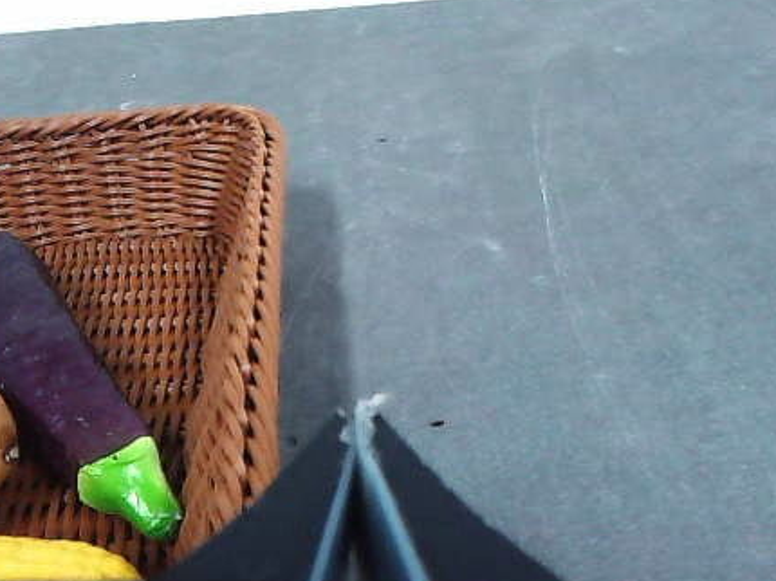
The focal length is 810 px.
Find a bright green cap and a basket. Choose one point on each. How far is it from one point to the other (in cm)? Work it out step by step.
Bright green cap: at (125, 482), depth ≈ 23.6 cm
Basket: at (148, 208), depth ≈ 38.8 cm
Offset in the image plane ≈ 9.8 cm
Depth offset = 38.8 - 23.6 = 15.2 cm
Distance = sqrt(offset in the image plane^2 + depth offset^2) = sqrt(9.8^2 + 15.2^2) = 18.1 cm
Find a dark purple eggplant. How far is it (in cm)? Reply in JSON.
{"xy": [17, 334], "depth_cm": 26.9}
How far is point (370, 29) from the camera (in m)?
0.67
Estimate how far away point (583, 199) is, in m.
0.42
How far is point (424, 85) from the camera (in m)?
0.56
